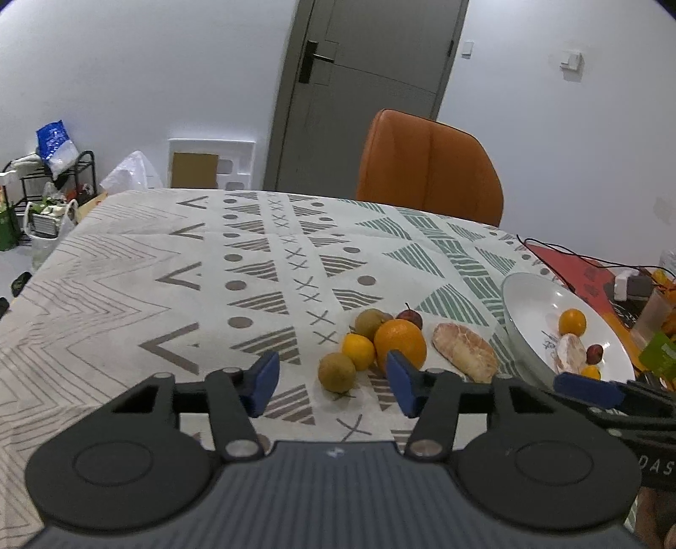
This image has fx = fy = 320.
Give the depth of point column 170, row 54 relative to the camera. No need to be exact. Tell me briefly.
I'd say 1070 mm.
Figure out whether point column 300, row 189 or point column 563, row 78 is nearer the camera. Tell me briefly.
Point column 563, row 78 is closer.
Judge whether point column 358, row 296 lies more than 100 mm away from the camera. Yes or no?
Yes
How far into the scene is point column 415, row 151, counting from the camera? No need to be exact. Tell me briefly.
Maybe 726 mm.
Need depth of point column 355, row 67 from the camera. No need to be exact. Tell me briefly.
The depth is 1335 mm.
